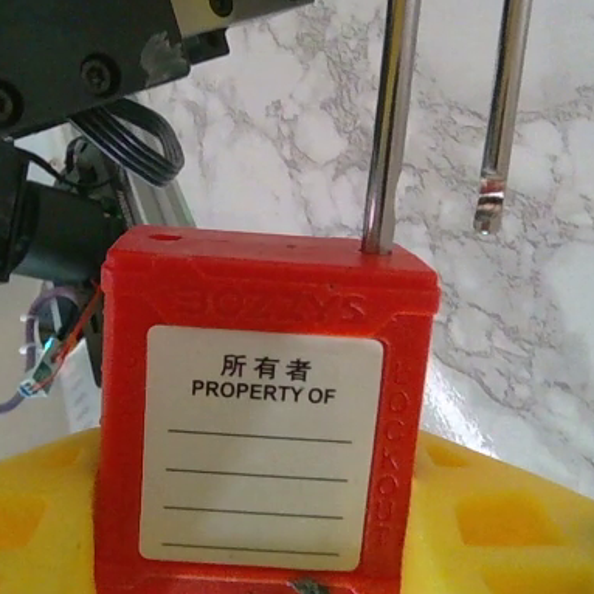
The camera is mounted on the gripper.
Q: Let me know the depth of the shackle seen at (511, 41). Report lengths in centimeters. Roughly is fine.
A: About 8 centimeters.
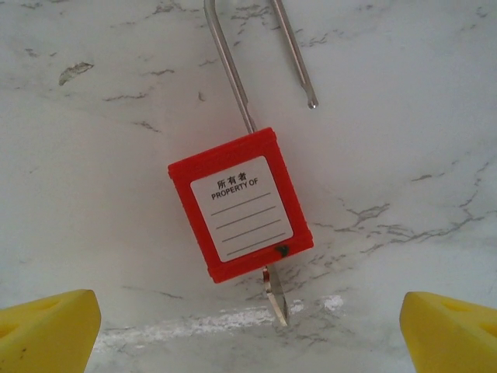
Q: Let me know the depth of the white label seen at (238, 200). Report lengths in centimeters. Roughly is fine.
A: About 10 centimeters.
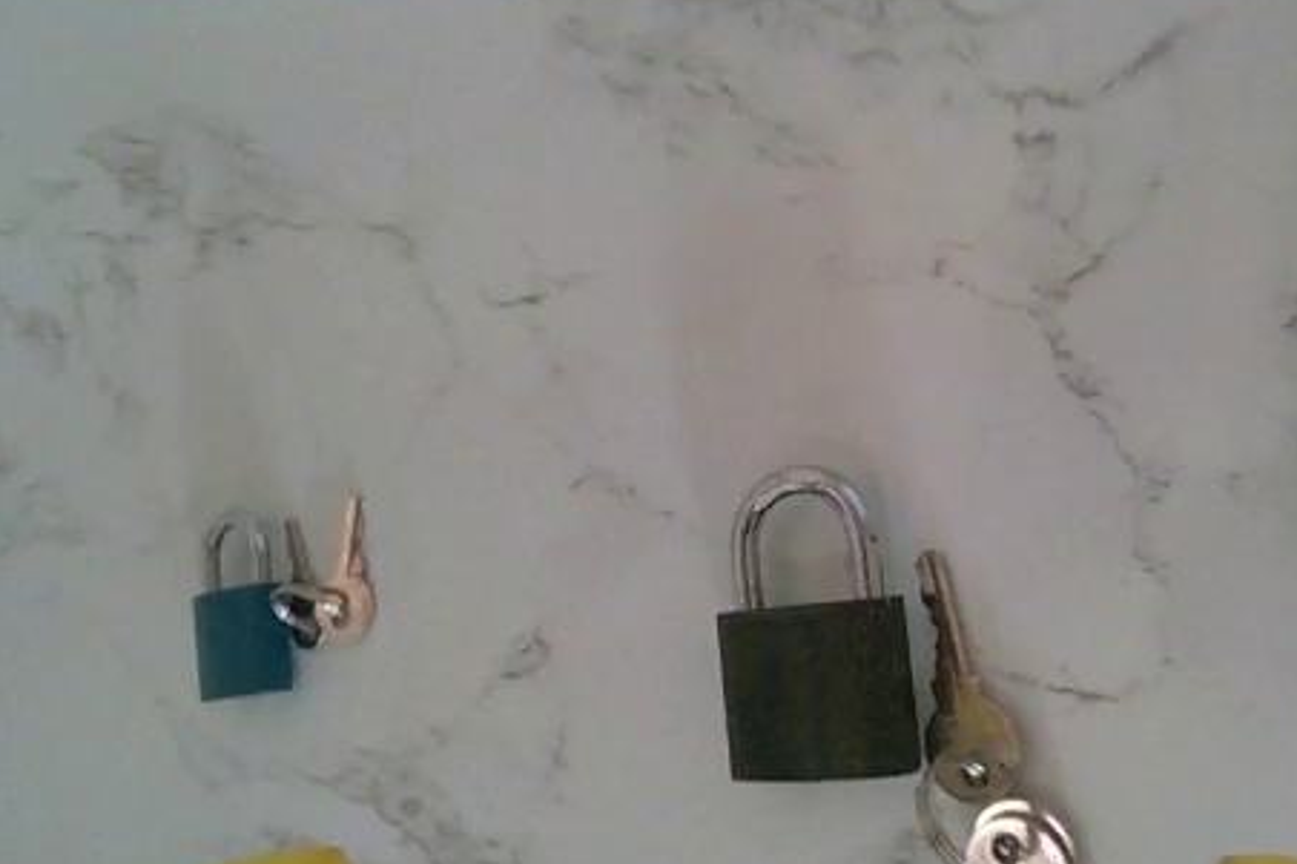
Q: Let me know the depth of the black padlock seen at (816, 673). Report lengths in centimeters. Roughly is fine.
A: About 18 centimeters.
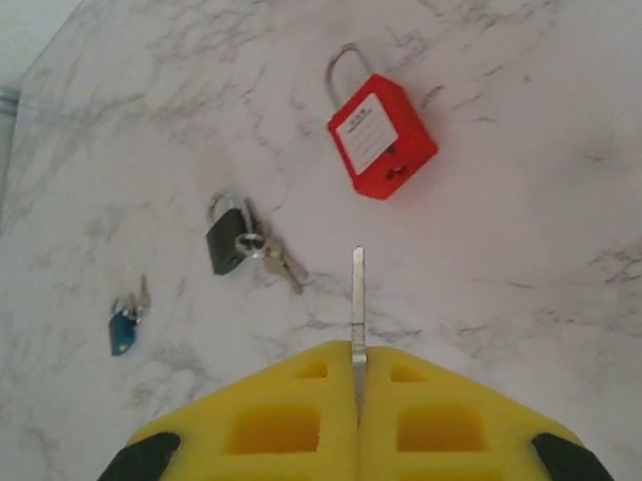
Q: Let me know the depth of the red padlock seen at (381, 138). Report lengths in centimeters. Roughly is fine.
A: About 25 centimeters.
